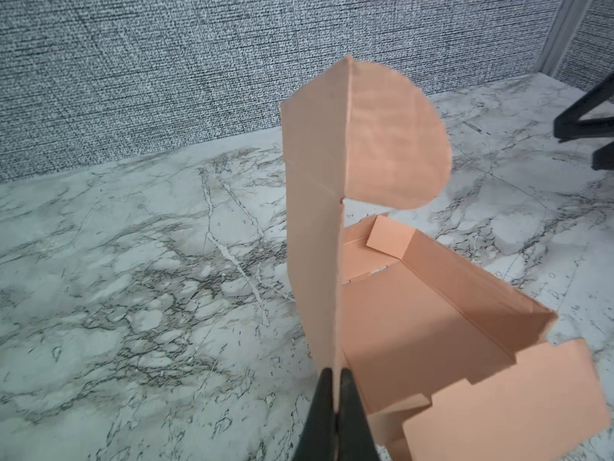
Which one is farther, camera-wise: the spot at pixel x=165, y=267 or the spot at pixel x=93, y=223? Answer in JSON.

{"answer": "spot at pixel x=93, y=223"}

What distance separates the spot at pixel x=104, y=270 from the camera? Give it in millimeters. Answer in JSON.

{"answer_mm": 326}

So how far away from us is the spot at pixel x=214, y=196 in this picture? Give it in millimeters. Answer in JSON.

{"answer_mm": 394}

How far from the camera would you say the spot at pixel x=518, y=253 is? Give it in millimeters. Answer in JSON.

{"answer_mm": 259}

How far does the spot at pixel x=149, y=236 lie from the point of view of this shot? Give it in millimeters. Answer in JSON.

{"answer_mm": 354}

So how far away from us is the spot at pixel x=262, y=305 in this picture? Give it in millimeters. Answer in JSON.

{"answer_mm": 269}

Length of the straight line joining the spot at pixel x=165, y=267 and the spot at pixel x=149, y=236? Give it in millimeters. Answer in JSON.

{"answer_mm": 63}

